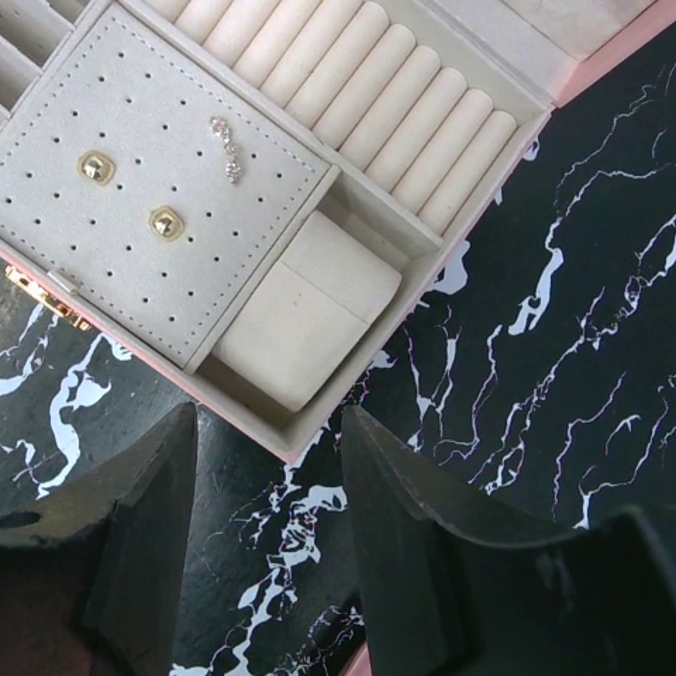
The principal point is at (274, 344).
[request] In cm, what is the displacement from the camera's optical center to the lid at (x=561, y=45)? Use the axes x right, y down, z forward.
[reply] (10.9, -11.3, 20.7)
[request] where is the gold stud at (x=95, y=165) relative to the camera? answer as x, y, z in cm, using x right, y down, z forward.
[reply] (-6.6, -6.6, 20.3)
